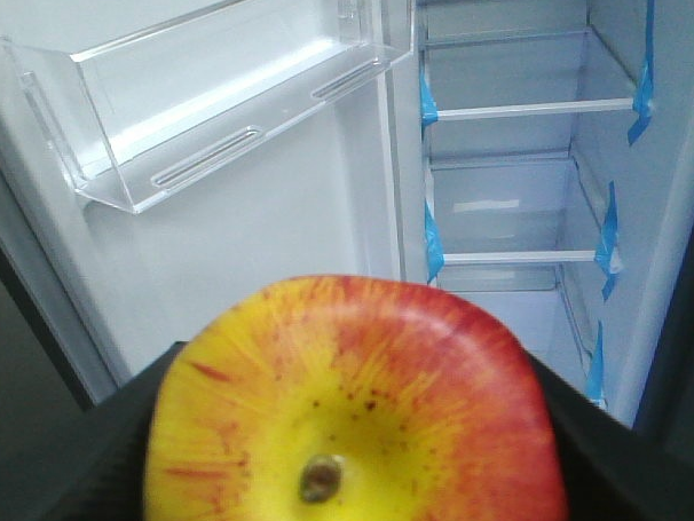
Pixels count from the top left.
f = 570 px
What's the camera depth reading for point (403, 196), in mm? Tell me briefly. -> It's 622 millimeters away.
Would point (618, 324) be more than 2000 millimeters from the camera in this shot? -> nope
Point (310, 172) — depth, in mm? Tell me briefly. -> 534 millimeters from the camera.
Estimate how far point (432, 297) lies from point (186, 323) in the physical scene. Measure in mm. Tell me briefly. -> Estimated: 378 millimeters.
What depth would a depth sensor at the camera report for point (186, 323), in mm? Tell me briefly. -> That's 441 millimeters.
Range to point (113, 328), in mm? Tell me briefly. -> Close to 374 millimeters.
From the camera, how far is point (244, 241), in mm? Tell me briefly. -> Roughly 479 millimeters.
